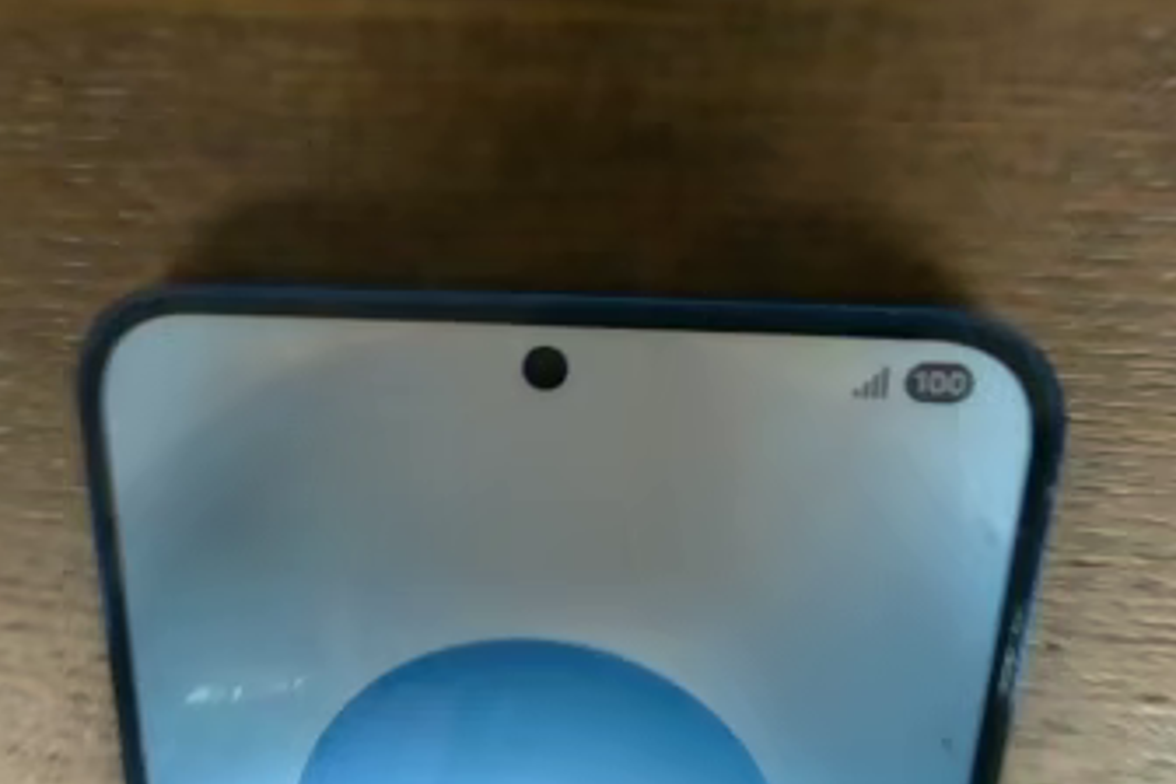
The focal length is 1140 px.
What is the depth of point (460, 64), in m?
0.09
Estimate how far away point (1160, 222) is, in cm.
8.6
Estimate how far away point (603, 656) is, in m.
0.09
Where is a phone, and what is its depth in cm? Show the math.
Location: (568, 561)
Opposite edges: (124, 722), (1006, 722)
Apparent size = 1006 − 124 = 882 px
Actual size ≈ 7.6 cm
Distance = focal length × actual size / apparent size = 1140 × 7.6 / 882 = 9.8 cm
